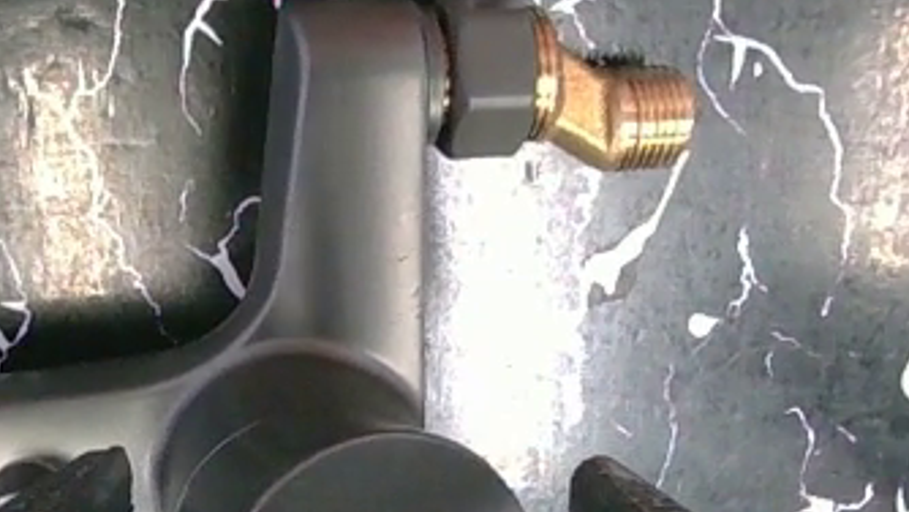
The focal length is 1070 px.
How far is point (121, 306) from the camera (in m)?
0.226
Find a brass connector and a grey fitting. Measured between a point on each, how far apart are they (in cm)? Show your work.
Brass connector: at (621, 118), depth ~ 19.8 cm
Grey fitting: at (488, 25), depth ~ 18.6 cm
Gap in the image plane ~ 3.0 cm
Depth gap = 19.8 - 18.6 = 1.2 cm
Total distance = sqrt(gap in the image plane**2 + depth gap**2) = sqrt(3.0**2 + 1.2**2) = 3.2 cm
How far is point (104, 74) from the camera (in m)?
0.211
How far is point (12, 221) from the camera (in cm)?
21.9
